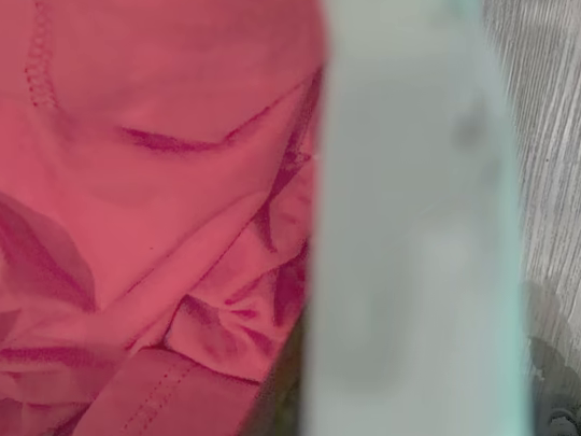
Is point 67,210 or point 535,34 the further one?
point 535,34

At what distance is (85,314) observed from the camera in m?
0.164

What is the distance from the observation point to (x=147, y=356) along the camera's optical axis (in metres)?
0.171

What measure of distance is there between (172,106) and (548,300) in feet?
1.090

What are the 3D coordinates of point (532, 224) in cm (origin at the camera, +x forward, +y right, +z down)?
(34.8, 16.5, 0.5)

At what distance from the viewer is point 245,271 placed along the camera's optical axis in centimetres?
15.5

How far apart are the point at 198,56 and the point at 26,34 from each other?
1.51 inches

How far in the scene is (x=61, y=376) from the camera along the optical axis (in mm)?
182

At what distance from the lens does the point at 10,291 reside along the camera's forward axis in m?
0.157

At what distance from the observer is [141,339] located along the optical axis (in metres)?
0.171

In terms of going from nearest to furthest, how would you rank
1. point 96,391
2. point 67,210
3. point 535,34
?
point 67,210, point 96,391, point 535,34

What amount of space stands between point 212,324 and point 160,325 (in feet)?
0.050

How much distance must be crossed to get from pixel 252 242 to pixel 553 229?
273mm

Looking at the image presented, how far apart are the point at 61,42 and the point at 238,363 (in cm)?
9.9

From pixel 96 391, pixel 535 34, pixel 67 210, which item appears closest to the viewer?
pixel 67 210

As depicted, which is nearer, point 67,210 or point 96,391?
point 67,210

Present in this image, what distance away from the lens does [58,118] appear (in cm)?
13.2

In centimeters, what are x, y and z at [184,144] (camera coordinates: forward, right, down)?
(13.7, -2.6, -1.8)

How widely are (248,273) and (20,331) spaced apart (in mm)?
70

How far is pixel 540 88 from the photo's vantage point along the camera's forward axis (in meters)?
0.319

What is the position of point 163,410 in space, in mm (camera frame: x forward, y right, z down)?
(163, -35, 54)

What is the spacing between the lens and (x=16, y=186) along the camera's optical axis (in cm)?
14.4
